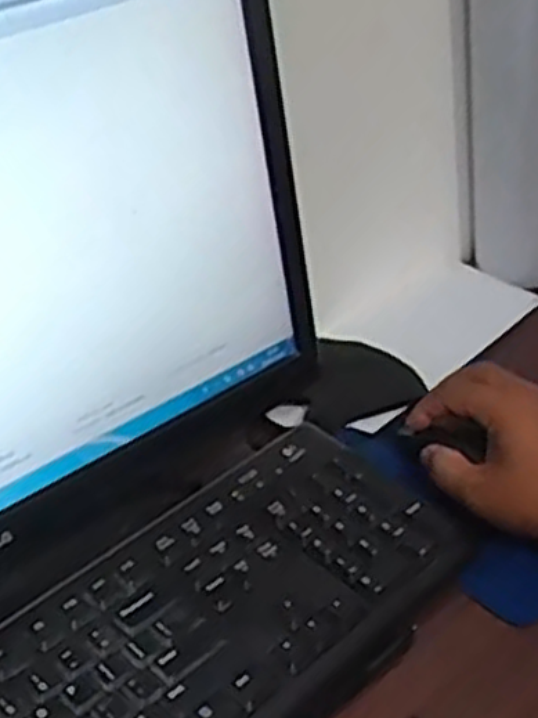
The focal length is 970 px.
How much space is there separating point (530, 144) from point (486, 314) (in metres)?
0.16

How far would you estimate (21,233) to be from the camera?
1.519 feet

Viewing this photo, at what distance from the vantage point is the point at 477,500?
558mm

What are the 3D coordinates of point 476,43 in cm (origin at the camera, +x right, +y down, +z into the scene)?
(15.5, -23.0, 75.2)

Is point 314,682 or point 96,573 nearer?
point 314,682

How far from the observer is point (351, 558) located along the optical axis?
541mm

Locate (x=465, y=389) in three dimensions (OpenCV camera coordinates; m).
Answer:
(0.118, 0.019, 0.581)

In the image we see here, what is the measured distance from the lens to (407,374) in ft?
2.35

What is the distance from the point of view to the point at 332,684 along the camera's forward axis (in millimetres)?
484

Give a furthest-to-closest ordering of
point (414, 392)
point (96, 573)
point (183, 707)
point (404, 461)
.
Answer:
point (414, 392), point (404, 461), point (96, 573), point (183, 707)

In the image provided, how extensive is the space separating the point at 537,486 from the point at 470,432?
0.214 ft

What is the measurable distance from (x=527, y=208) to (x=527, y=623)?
385 mm

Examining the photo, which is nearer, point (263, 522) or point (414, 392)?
point (263, 522)

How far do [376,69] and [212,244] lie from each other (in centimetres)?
35.3

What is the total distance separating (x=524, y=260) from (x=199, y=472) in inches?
13.44

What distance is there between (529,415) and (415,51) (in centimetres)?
34.7

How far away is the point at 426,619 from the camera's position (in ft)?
1.70

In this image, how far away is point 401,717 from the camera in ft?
1.54

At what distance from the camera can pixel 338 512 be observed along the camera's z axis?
1.863 ft

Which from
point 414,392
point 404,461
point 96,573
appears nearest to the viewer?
point 96,573

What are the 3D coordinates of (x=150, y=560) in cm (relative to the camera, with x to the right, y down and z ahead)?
(-6.8, 11.5, 54.6)

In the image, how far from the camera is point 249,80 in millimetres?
507
